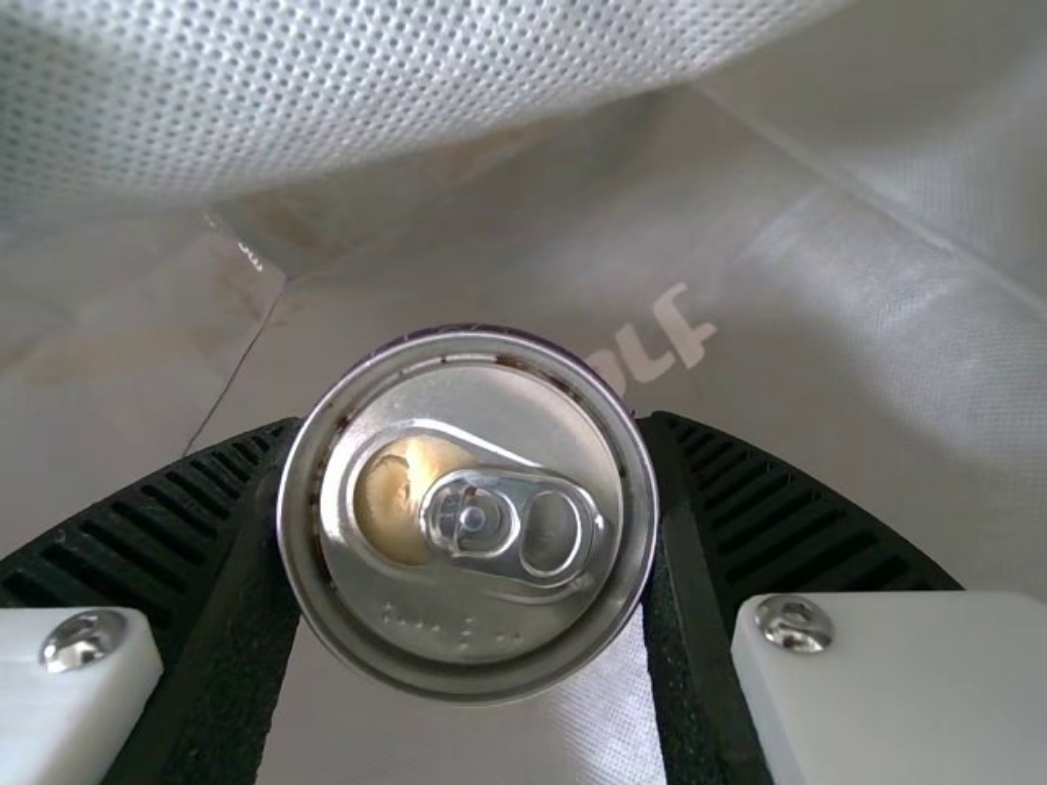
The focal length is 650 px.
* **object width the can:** 5.5 cm
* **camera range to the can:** 9.3 cm
